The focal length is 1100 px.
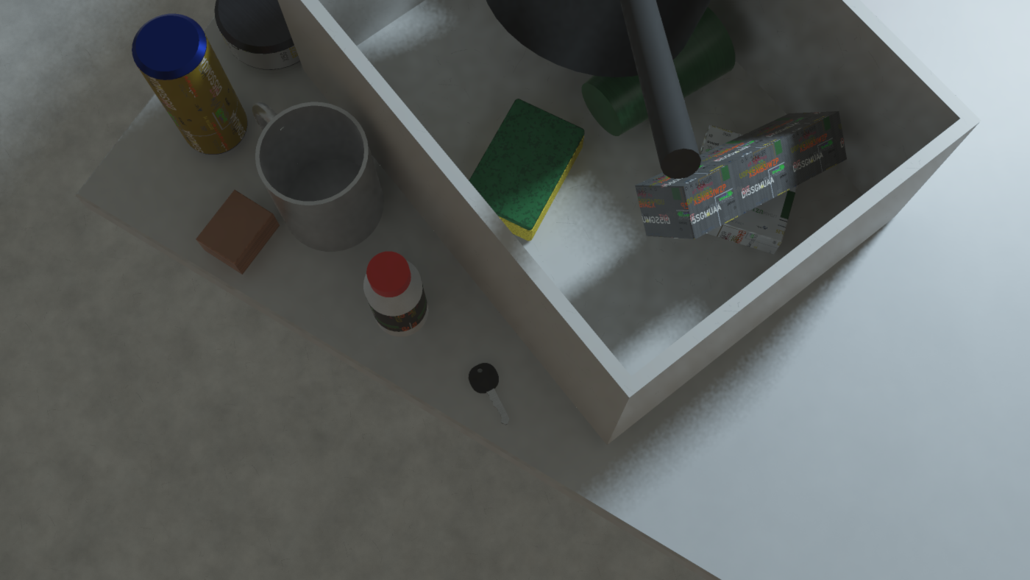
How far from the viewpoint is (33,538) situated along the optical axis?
1557 millimetres

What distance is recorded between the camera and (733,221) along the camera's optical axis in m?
0.846

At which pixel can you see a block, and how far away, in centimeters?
(238, 232), 84.8 centimeters

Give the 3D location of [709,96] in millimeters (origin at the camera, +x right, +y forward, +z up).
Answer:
(161, 910, 161)

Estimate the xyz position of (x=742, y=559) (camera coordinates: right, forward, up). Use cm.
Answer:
(16.6, 80.0, -19.7)

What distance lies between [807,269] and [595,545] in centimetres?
89.1

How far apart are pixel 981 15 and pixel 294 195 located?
0.599 metres

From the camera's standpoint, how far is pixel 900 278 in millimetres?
865

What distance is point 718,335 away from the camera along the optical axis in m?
0.714

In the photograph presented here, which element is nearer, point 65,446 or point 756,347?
point 756,347

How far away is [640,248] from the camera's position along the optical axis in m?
0.870

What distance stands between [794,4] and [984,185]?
0.769 feet

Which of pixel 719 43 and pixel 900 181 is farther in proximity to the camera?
pixel 719 43

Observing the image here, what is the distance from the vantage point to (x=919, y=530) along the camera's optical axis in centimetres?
80.6

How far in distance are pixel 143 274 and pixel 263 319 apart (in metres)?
0.202

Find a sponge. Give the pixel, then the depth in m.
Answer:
(527, 165), 0.858 m

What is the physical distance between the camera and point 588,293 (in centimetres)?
85.8

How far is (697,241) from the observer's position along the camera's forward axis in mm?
871

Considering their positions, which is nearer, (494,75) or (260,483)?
(494,75)
